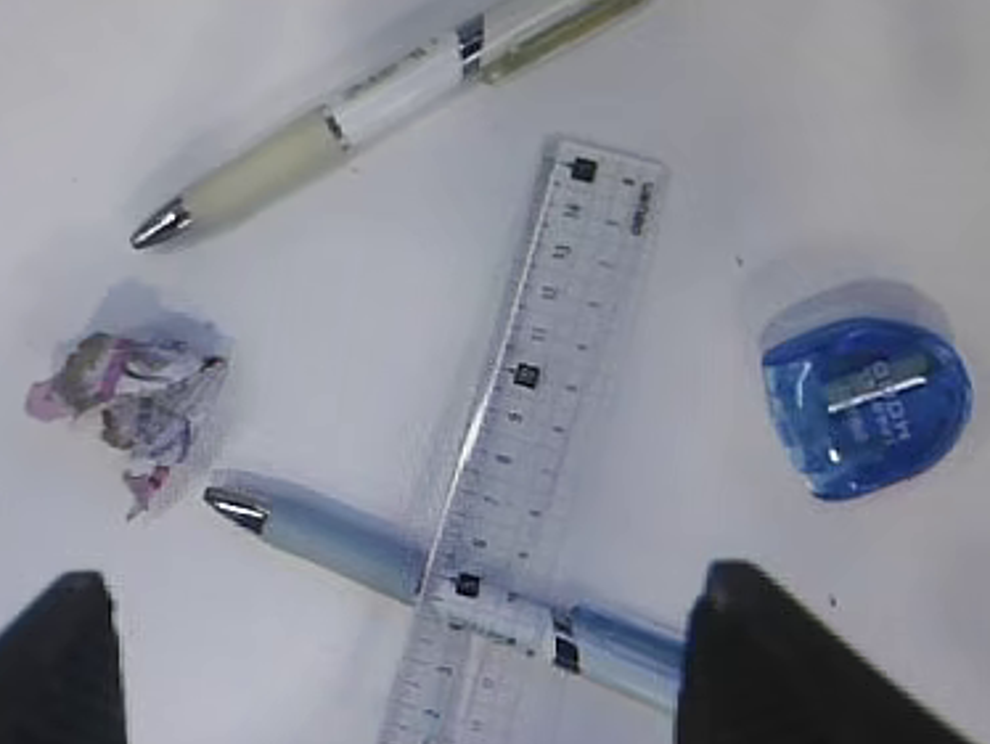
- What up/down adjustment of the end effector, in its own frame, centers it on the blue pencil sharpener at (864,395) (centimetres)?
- down 5.8 cm
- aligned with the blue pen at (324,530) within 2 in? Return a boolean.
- false
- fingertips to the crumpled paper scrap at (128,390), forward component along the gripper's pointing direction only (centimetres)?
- 15.9 cm
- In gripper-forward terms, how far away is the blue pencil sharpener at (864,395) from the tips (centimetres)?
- 15.1 cm
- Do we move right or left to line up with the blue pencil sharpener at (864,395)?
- right
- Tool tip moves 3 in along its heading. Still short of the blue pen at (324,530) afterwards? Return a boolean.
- true
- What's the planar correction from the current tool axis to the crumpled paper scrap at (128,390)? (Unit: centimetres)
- left 5.6 cm / down 5.8 cm
